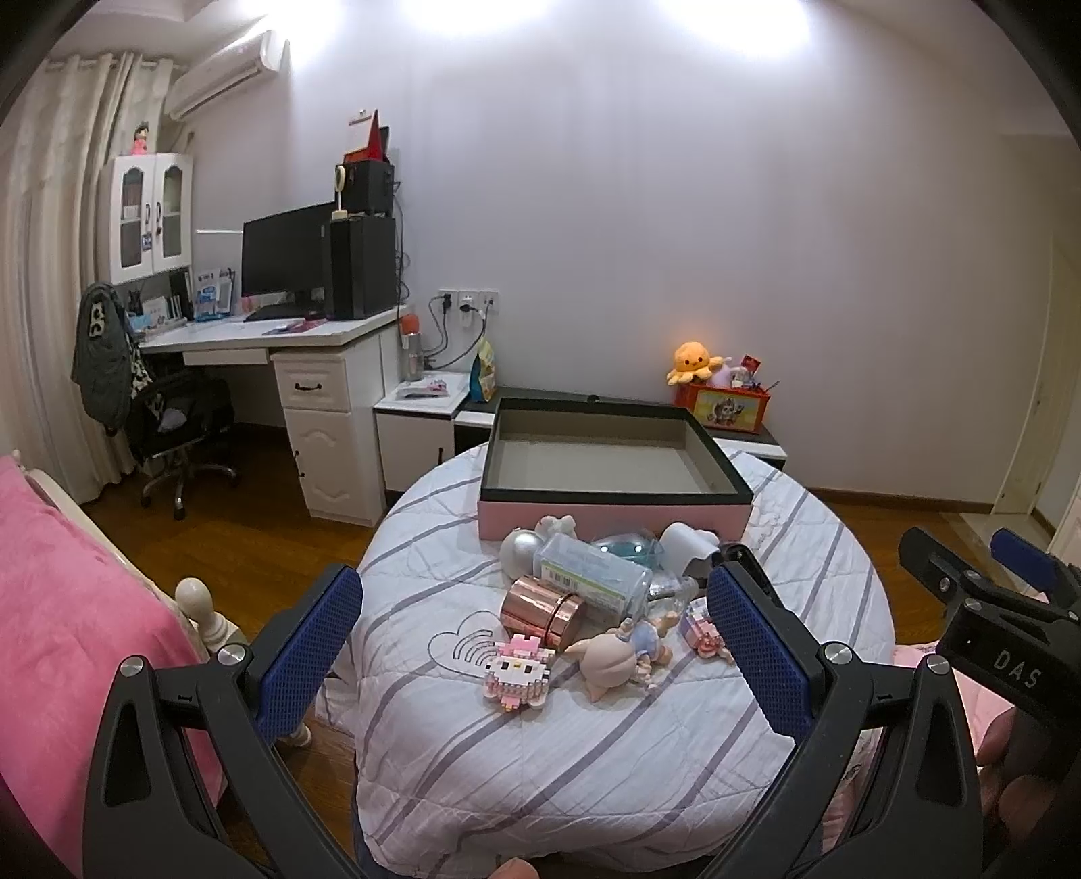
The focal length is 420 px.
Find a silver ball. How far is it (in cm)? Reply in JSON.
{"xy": [519, 544], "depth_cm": 34.5}
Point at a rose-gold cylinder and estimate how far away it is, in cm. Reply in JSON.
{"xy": [534, 608], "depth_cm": 28.2}
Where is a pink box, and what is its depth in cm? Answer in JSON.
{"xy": [613, 465], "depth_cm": 54.0}
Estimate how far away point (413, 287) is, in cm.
157.3
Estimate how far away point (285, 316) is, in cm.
142.6
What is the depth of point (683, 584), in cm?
32.7
